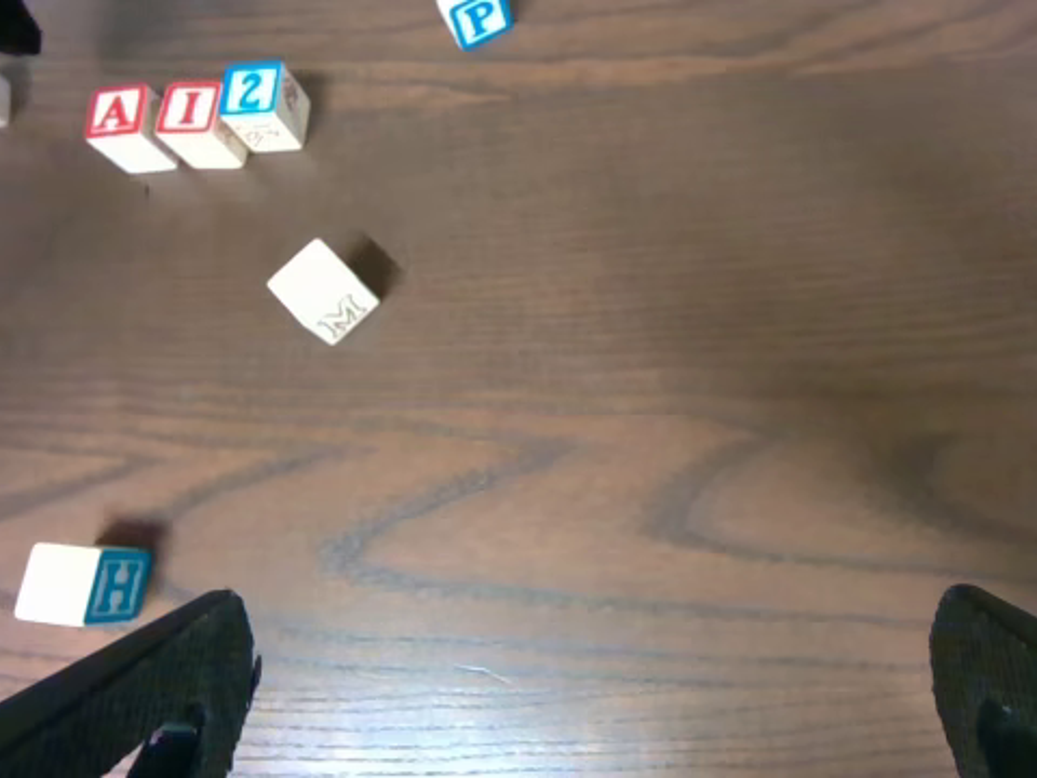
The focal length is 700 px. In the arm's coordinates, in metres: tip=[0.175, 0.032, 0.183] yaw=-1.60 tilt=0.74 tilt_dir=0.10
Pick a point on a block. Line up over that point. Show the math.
Block: at (85, 580)
Where the gripper would land: (639, 618)
Offset right in the image ≈ -0.223 m
Offset up in the image ≈ 0.013 m
Image right, in the arm's axes = (cos(yaw), sin(yaw)) = (cos(-1.60), sin(-1.60)) = (-0.029, -1.000)
Image up, in the arm's axes = (-sin(yaw), cos(yaw)) = (1.000, -0.029)
Move = offset right × image right + offset up × image up = -0.223 × (-0.029, -1.000) + 0.013 × (1.000, -0.029) = (0.019, 0.223) m
Target = tip + move = (0.175, 0.032) + (0.019, 0.223) = (0.194, 0.255) m
Length of the move = √(0.019² + 0.223²) = 0.224 m
Lined up already (within 0.02 m)? 0.224 ≥ 0.02, so no
